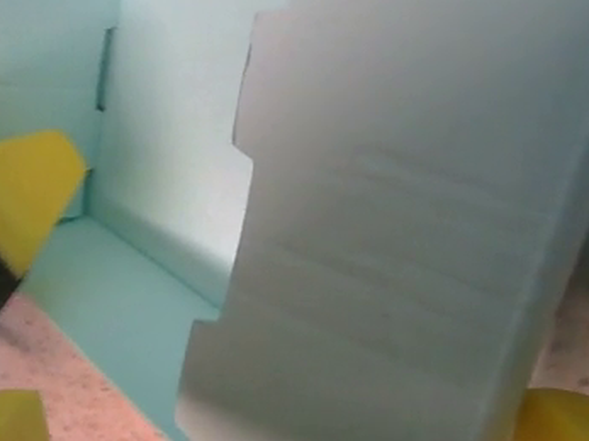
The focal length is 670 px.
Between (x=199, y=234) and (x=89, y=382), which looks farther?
(x=89, y=382)

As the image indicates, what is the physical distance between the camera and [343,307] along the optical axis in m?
0.078

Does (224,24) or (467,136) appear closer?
(467,136)

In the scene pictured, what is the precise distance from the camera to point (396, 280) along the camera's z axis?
7.5 centimetres

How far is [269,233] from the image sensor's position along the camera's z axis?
80 mm

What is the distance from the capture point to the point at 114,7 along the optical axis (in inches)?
7.44

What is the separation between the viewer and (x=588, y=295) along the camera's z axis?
119 millimetres

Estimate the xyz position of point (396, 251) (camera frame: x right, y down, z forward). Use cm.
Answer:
(1.1, 0.3, 7.4)

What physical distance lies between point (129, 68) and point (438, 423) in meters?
0.147

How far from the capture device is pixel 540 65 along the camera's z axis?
0.064 m

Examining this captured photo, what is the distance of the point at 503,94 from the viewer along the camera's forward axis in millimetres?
66

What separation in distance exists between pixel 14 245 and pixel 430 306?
0.117 meters

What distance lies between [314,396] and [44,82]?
0.456 feet

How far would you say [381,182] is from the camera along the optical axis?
73mm

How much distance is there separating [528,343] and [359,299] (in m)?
0.019

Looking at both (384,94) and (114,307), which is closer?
(384,94)

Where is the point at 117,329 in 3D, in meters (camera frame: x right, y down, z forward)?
(-0.047, 0.029, 0.176)

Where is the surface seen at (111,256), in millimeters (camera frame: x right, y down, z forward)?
(-55, 11, 199)

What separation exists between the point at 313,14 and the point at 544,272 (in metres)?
0.036

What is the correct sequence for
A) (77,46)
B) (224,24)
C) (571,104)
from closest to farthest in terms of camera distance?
1. (571,104)
2. (224,24)
3. (77,46)

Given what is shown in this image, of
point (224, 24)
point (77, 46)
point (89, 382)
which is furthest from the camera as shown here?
point (89, 382)

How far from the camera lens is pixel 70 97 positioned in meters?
0.192
